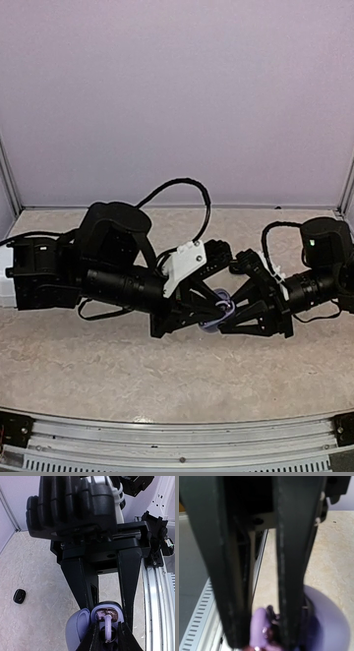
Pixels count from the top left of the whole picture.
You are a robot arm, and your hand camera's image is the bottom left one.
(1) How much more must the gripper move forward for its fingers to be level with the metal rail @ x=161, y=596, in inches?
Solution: 8.6
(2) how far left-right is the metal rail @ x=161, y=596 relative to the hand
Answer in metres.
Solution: 0.166 right
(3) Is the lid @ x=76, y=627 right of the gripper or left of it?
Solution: left
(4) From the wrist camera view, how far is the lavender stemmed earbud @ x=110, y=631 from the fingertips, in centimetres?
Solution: 1.4
